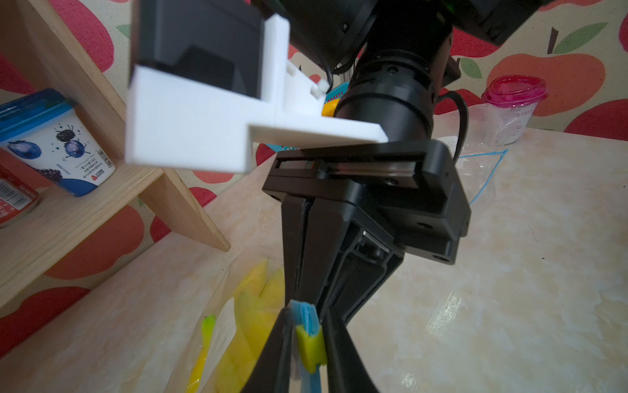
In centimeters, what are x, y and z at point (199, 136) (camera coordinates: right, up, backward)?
(-3.0, 1.4, -6.0)

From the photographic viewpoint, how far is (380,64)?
0.114 metres

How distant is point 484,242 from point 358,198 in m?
0.362

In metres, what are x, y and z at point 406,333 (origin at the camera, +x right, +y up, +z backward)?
(0.127, -0.174, -0.289)

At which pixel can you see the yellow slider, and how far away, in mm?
[310, 352], 71 mm

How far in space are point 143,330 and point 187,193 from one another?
24.1cm

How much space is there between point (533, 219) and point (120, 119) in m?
0.620

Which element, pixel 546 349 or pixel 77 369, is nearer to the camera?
pixel 546 349

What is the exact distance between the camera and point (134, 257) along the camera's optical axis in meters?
0.551

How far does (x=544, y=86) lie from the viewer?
40.8 centimetres

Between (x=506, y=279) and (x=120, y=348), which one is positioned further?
(x=120, y=348)

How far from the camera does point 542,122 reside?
527mm

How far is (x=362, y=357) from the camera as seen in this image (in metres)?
0.283

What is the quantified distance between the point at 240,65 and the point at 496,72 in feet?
2.333

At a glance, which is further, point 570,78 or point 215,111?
point 570,78

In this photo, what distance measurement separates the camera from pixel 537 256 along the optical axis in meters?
0.314

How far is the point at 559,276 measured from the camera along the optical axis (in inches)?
11.46

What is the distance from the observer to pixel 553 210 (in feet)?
1.163

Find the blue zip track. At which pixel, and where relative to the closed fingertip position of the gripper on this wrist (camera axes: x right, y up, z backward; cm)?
(307,311), offset (-0.1, 1.1, 1.8)
